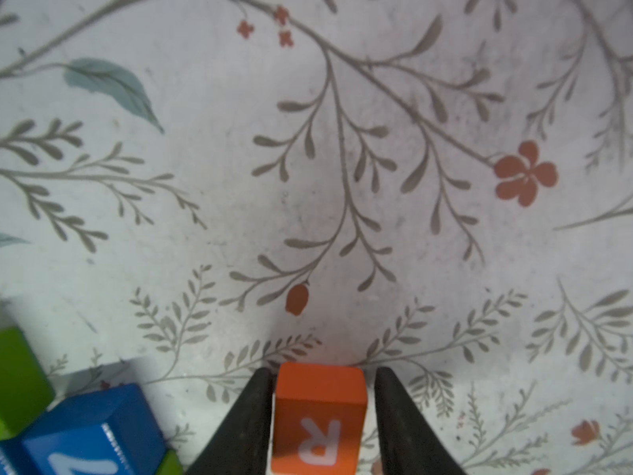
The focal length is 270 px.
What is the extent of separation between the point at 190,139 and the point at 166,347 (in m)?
0.07

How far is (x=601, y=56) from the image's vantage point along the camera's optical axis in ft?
0.23

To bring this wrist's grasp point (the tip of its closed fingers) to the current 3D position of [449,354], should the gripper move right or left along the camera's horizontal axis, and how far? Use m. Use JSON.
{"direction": "right", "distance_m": 0.045}

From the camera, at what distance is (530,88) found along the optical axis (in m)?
0.07

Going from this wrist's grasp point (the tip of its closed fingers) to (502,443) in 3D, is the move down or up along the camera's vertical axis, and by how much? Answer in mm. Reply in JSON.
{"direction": "down", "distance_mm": 28}

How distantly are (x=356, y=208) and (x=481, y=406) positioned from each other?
88mm

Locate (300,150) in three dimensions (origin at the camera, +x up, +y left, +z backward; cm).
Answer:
(2.4, 0.4, -7.8)

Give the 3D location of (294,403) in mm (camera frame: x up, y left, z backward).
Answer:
(-49, 7, -85)

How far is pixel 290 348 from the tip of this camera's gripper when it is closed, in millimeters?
18

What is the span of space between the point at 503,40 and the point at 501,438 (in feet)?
0.43

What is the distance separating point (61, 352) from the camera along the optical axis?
3.80 inches

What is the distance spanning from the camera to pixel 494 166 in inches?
3.10

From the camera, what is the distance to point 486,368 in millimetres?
97

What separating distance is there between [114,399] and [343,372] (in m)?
0.08

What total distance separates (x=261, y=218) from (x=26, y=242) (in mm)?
74

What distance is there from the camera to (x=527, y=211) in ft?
0.27

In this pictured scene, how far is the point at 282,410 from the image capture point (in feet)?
0.28

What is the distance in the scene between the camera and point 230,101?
2.95 inches

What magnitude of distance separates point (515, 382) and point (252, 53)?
0.14 meters

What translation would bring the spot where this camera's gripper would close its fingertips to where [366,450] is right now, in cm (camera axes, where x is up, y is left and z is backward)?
(-3.0, -1.7, -1.1)

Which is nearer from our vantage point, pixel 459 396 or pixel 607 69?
pixel 607 69

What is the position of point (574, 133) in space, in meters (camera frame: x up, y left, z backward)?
(0.029, -0.076, -0.076)

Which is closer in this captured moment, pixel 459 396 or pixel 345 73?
pixel 345 73

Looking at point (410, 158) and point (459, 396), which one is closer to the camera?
point (410, 158)

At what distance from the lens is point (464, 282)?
0.290ft
